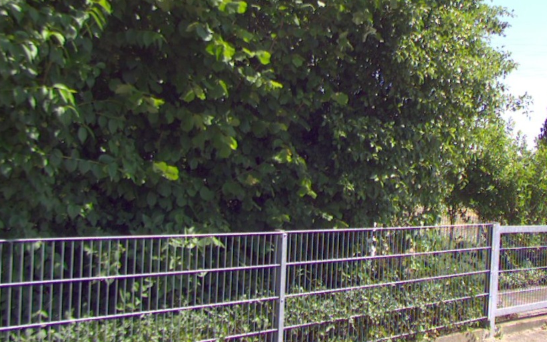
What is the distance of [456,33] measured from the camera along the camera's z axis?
526 cm

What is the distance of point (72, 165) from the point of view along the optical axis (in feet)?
11.5

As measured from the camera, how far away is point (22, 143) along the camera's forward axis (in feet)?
11.8

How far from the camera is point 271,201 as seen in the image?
4980 millimetres

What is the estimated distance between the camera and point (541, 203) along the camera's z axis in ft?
27.4

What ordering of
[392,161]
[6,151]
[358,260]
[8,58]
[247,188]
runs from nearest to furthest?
[8,58]
[6,151]
[247,188]
[392,161]
[358,260]

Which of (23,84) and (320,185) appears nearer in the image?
(23,84)

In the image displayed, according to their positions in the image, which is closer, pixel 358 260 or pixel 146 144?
pixel 146 144

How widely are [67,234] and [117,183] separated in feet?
1.38

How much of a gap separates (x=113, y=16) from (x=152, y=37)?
24 centimetres

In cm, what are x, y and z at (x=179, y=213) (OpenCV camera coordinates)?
(-61, 27, 433)

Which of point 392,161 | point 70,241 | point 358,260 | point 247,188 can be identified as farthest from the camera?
point 358,260

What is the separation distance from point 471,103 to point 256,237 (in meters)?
1.98

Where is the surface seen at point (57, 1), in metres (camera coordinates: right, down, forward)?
(-1.06, -0.80, 3.29)

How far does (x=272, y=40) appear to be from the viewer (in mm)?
4521

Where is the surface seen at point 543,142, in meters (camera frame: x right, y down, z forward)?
(3.64, -0.37, 8.89)

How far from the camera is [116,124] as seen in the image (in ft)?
13.3

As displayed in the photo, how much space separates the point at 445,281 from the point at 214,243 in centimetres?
272

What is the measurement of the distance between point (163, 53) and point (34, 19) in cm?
100

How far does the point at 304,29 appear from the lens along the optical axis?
5058mm

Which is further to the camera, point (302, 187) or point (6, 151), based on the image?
point (302, 187)

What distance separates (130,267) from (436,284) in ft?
11.7

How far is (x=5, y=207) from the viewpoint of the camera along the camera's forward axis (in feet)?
11.3
